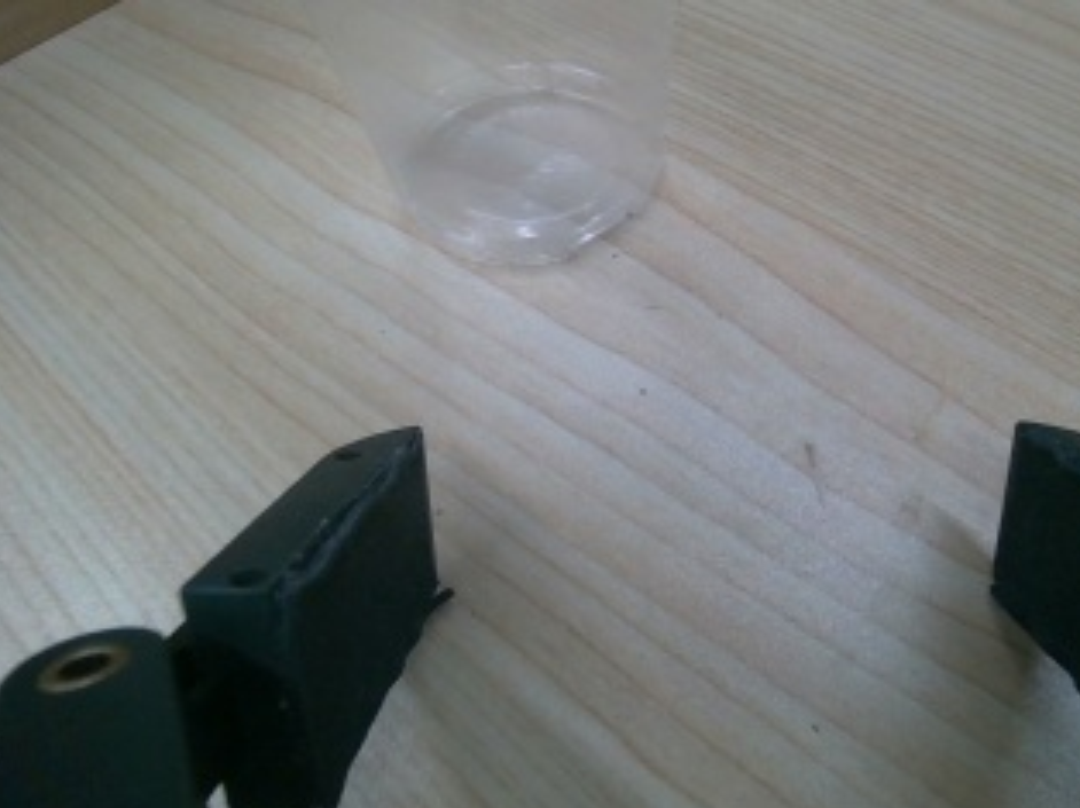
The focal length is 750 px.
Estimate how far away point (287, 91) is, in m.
0.153
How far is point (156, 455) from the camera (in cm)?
11.3
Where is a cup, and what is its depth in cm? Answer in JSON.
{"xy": [510, 91], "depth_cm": 11.5}
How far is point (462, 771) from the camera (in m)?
0.091
